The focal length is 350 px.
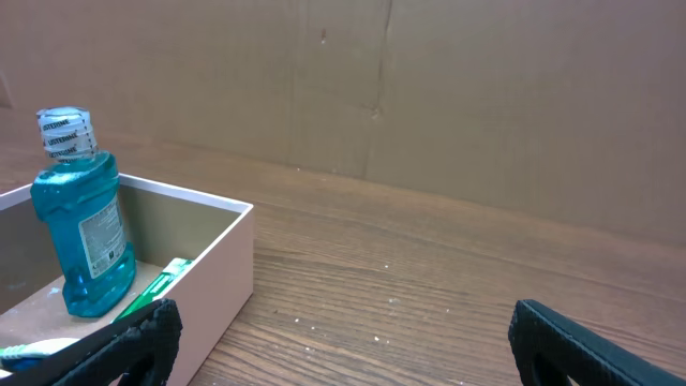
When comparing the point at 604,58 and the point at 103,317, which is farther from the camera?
the point at 604,58

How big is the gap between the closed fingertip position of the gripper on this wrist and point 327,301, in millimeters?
272

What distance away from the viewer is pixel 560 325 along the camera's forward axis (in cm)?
7.5

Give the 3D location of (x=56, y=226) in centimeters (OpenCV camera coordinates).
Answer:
(-21.2, 2.6, 25.7)

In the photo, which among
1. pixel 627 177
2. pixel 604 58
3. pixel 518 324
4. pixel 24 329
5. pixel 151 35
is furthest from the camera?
pixel 151 35

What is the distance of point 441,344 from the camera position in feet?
1.06

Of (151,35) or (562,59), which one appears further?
(151,35)

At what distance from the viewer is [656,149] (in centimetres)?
50.4

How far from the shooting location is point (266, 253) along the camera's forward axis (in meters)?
0.42

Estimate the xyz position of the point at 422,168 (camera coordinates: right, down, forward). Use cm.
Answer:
(14.4, -4.0, 60.4)

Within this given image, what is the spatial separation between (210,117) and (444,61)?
1.417ft

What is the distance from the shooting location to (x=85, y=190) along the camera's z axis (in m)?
0.26

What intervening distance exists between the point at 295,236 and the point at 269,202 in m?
0.10

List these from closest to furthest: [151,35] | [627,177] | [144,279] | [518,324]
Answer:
[518,324] → [144,279] → [627,177] → [151,35]

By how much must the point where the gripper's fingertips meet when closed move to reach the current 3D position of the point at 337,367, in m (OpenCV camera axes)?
(-0.002, 0.112, 0.195)

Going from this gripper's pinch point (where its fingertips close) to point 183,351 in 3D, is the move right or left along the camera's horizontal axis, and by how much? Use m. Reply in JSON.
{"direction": "left", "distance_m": 0.107}

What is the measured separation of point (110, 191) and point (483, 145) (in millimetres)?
510

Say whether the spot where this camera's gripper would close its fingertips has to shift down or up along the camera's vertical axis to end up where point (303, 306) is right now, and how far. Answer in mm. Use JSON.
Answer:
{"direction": "down", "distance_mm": 79}

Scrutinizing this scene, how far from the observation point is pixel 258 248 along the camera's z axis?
1.388ft

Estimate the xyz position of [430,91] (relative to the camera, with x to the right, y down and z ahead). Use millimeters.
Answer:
(143, -158, 548)

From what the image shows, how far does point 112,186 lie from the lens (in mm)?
289

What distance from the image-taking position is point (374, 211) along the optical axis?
53.7 cm

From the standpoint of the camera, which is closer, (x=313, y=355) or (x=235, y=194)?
(x=313, y=355)

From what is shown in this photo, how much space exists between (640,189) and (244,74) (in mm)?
668

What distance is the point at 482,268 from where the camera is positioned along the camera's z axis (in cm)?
43.5

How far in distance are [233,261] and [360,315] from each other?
138 mm

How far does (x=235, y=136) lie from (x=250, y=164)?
68 millimetres
